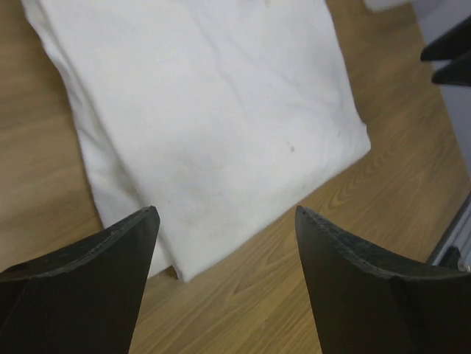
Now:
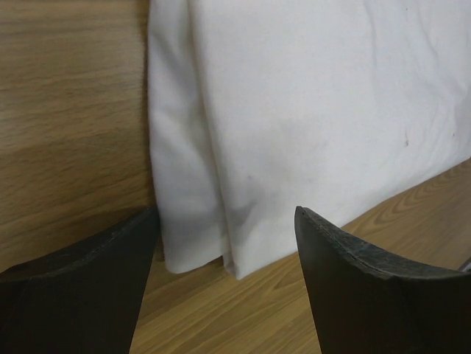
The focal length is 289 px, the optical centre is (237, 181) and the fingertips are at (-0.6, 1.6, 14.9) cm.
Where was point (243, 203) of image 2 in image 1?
[168, 219]
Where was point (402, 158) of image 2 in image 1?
[293, 161]
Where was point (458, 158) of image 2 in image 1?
[356, 151]
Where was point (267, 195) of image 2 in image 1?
[189, 211]
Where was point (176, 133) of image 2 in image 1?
[108, 184]
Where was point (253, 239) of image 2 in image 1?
[188, 248]
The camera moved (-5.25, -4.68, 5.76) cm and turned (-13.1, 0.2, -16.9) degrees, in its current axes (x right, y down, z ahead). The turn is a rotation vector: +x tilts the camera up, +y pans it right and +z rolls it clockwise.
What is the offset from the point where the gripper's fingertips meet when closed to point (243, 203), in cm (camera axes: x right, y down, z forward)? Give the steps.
Same point in image 1: (168, 219)
Lens distortion: small
Corrected for the turn = (168, 219) rotated by (13.1, -0.2, 16.9) degrees = (168, 132)
Shift in x = 168 - 243 = -75 px
Pixels from centre = 168 - 237 = -69 px
Depth = (focal length × move right - pixels from centre × move ahead) / shift = (289 × (-5.25) - (-69) × 5.76) / (-75) = (-1517.25 - (-397.44)) / (-75) = -1119.81 / (-75) = 14.9 cm
Right of the camera = (x - centre x) × depth / focal length = (243 - 237) × 14.9 / 289 = 0.3 cm
Down from the camera = (y - centre y) × depth / focal length = (203 - 181) × 14.9 / 289 = 1.1 cm
From the fingertips = (right, down, depth) - fingertips = (0.3, 1.1, 14.9) - (-0.6, 1.6, 14.9) = (0.9, -0.5, 0.0) cm
Between the fingers? yes
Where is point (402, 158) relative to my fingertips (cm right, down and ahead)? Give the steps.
Same point in image 1: (293, 161)
Lens distortion: small
Corrected for the turn = (293, 161) rotated by (13.1, -0.2, 16.9) degrees = (307, 111)
Shift in x = 307 - 402 = -95 px
Pixels from centre = 307 - 237 = 70 px
Depth = (focal length × move right - pixels from centre × move ahead) / shift = (289 × (-5.25) - 70 × 5.76) / (-95) = (-1517.25 - 403.2) / (-95) = -1920.45 / (-95) = 20.2 cm
Right of the camera = (x - centre x) × depth / focal length = (402 - 237) × 20.2 / 289 = 11.5 cm
Down from the camera = (y - centre y) × depth / focal length = (158 - 181) × 20.2 / 289 = -1.6 cm
From the fingertips = (right, down, depth) - fingertips = (11.5, -1.6, 20.2) - (-0.6, 1.6, 14.9) = (12.1, -3.2, 5.3) cm
Between the fingers? no
